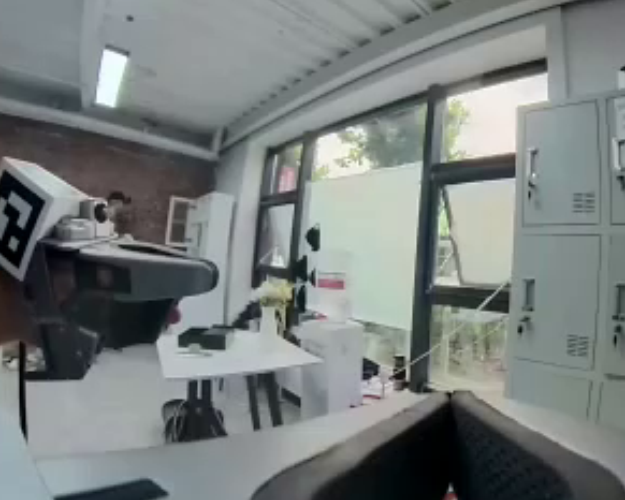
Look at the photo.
the spot at pixel (190,159) distance to camera	4.93m
spatial distance the spot at pixel (207,157) to the spot at pixel (477,125)	3.98m
more remote of the spot at pixel (548,267) and the spot at pixel (207,157)	the spot at pixel (207,157)
depth to the spot at pixel (306,179)	3.56m
